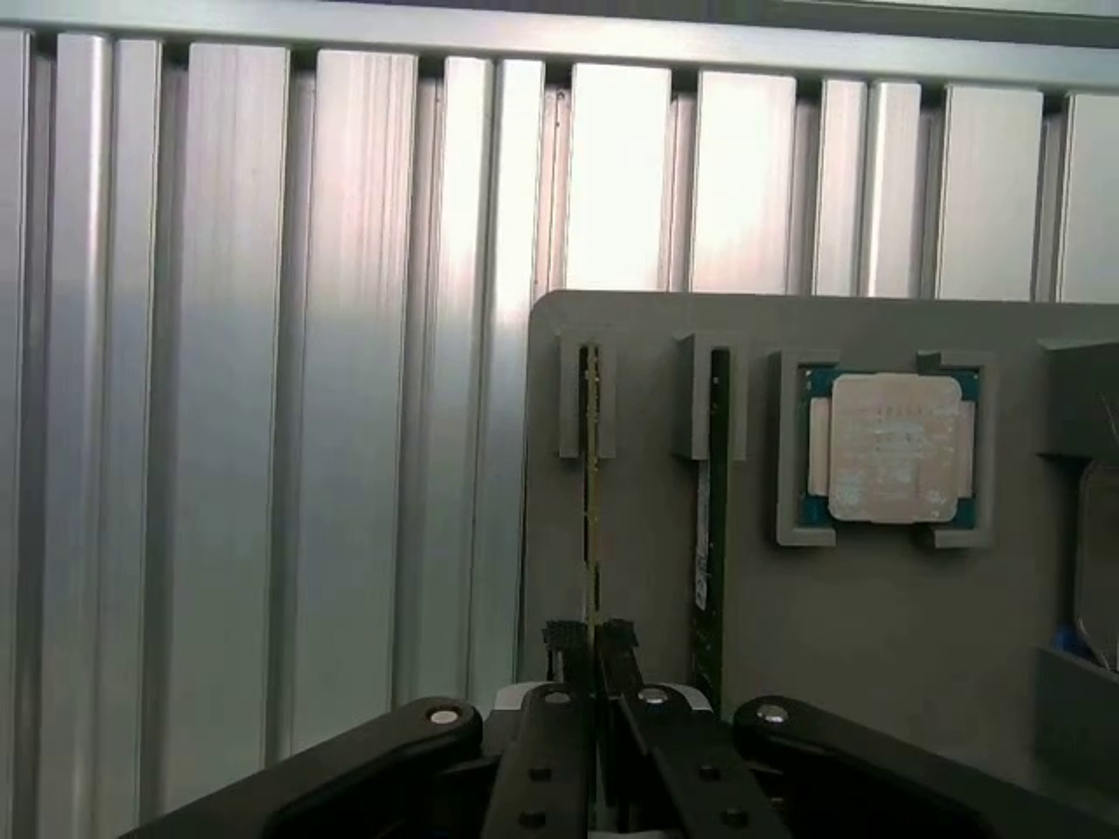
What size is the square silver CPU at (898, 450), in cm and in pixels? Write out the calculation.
True span ≈ 4.3 cm
Edge pixels: (896, 522), (902, 374)
Span in the image = √((902 − 896)² + (522 − 374)²) = 148 px
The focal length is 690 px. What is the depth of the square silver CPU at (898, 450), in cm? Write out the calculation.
Depth = focal length × true span ÷ span in the image = 690 × 4.3 ÷ 148 = 20.0 cm
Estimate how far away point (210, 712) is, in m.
0.218
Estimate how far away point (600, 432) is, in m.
0.191
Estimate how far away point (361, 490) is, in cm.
21.8
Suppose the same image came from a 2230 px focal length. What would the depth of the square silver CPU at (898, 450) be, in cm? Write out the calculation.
Depth = focal length × true span ÷ span in the image = 2230 × 4.3 ÷ 148 = 64.8 cm
